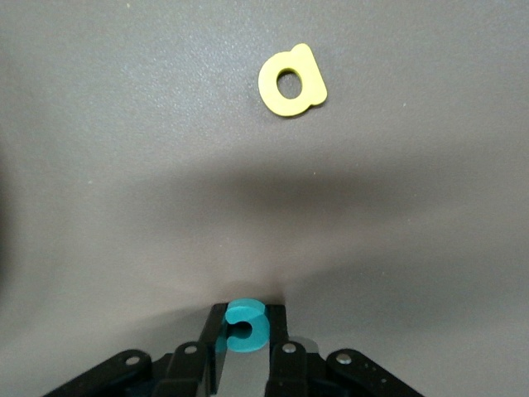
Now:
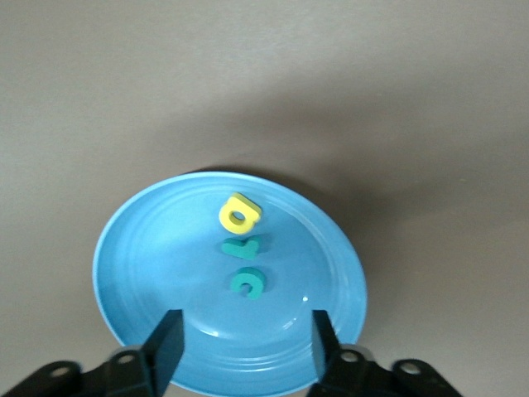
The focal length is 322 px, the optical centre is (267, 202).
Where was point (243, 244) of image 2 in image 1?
out of view
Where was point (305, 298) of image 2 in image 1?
out of view
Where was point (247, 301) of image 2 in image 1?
out of view
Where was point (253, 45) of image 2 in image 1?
out of view
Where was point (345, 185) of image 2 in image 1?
out of view
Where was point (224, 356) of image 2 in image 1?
out of view
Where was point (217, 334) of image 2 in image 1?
out of view
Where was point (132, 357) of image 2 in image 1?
on the gripper
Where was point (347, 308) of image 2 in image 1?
out of view
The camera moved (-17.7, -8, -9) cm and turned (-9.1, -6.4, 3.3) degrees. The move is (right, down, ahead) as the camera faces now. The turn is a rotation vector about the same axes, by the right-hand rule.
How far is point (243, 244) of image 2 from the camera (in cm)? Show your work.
In image 1: out of view, so can't triangulate
Estimated depth ≈ 22.7 cm
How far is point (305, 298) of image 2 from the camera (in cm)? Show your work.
In image 1: out of view, so can't triangulate
Estimated depth ≈ 24.5 cm
